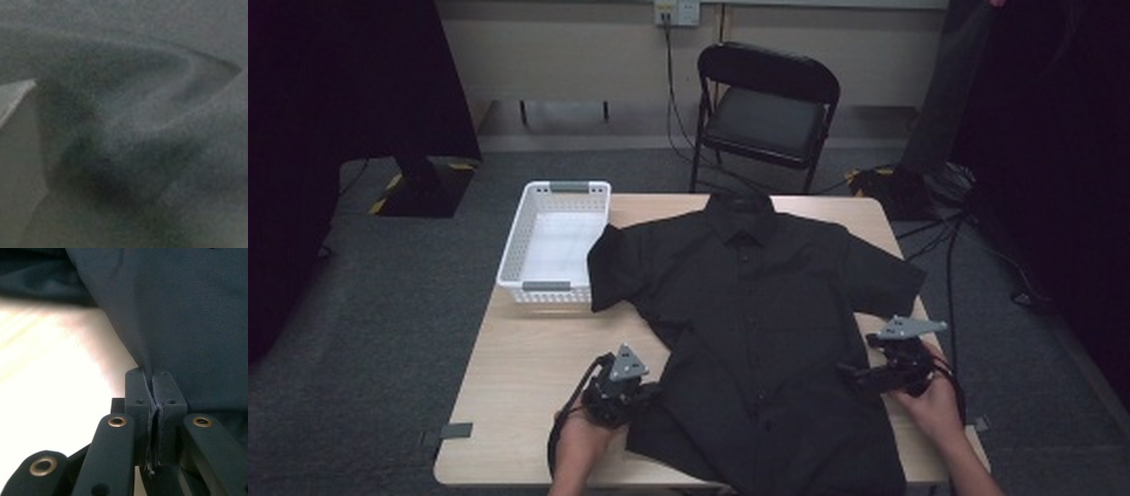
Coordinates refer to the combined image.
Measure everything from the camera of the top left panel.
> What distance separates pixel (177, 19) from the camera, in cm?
10.6 cm
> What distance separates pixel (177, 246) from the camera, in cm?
8.7 cm
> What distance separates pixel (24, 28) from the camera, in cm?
10.7 cm
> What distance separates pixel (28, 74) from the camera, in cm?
10.4 cm
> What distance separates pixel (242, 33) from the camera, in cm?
10.1 cm
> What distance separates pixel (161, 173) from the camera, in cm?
9.1 cm
